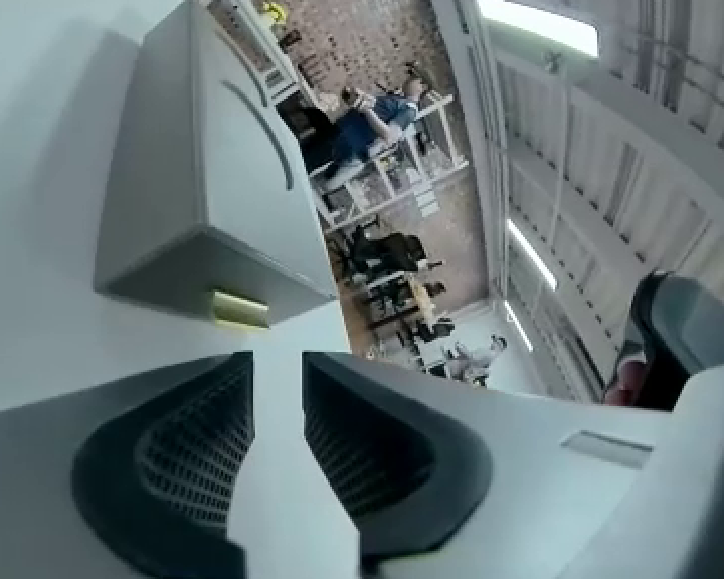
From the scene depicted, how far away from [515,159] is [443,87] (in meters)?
1.251

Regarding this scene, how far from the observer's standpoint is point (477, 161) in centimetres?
385.0

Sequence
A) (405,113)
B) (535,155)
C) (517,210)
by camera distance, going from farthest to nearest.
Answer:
(517,210) > (535,155) > (405,113)

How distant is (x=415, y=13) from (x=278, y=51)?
1.769 m

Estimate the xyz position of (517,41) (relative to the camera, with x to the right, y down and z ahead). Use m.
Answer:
(1.528, -2.024, 2.087)

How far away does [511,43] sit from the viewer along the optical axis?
210.9 centimetres

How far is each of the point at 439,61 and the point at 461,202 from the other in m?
2.171

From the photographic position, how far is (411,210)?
4285 mm

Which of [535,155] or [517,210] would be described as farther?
[517,210]

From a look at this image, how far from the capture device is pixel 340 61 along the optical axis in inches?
91.85

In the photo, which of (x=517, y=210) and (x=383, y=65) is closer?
(x=383, y=65)

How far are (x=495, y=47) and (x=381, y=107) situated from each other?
139.4 cm

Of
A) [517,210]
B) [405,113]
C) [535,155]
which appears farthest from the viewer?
[517,210]

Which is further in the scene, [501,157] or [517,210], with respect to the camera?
[517,210]

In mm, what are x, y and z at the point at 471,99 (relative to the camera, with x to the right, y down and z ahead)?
(1360, -2050, 3052)

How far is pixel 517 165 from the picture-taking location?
11.162ft

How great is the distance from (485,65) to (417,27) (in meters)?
0.773

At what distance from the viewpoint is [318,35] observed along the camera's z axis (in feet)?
6.803

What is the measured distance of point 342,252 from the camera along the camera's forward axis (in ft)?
11.866

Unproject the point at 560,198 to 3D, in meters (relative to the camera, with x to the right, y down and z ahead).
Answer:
(1.946, -0.767, 2.753)

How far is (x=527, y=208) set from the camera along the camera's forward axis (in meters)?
4.419

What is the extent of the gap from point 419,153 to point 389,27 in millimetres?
1278

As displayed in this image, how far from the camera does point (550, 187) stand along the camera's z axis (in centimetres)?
314.8
